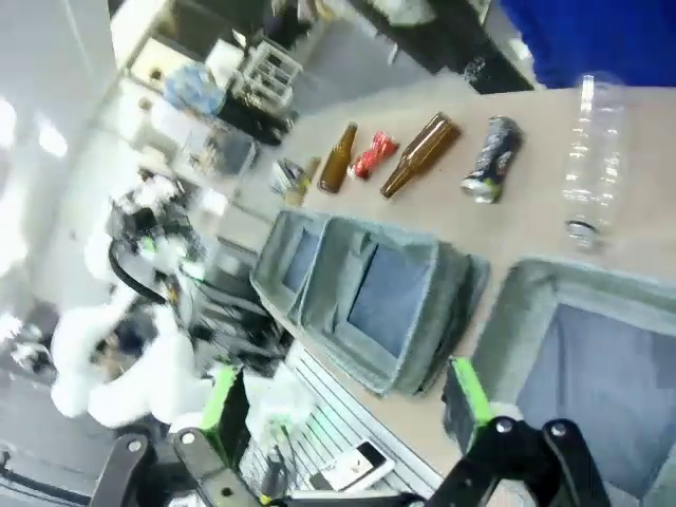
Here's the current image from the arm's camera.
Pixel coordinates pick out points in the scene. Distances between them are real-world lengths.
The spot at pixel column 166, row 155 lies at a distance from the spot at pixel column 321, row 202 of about 4.76 meters.
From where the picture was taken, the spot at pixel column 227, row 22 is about 4.72 meters away.
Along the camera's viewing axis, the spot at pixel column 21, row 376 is 3.06 meters out.
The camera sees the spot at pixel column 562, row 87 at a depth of 0.54 meters.
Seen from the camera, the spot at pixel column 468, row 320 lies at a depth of 0.51 meters.
